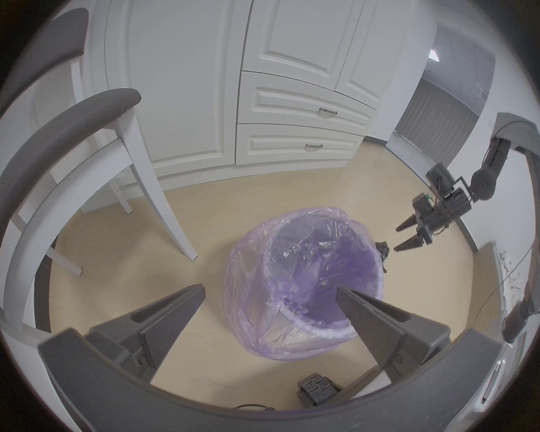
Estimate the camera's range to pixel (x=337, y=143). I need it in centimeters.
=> 72.2 cm.
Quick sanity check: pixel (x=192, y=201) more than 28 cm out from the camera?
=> Yes.
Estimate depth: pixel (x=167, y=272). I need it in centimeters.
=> 37.3 cm.
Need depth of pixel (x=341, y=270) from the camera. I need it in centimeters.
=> 28.8 cm.
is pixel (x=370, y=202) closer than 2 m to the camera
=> Yes.
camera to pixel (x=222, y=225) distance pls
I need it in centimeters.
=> 50.9 cm.
